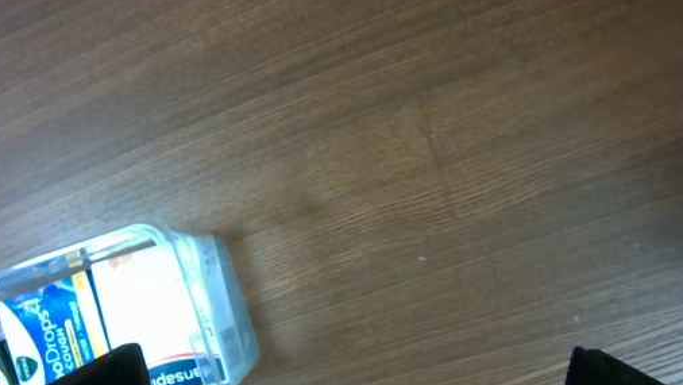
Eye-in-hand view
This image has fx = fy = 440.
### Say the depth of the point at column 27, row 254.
0.380 metres, roughly.

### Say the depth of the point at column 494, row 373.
0.313 metres, roughly.

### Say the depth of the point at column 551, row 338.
0.308 metres, roughly.

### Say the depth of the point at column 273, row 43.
0.354 metres, roughly.

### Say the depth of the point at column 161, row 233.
0.327 metres, roughly.

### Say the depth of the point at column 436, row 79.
0.331 metres, roughly.

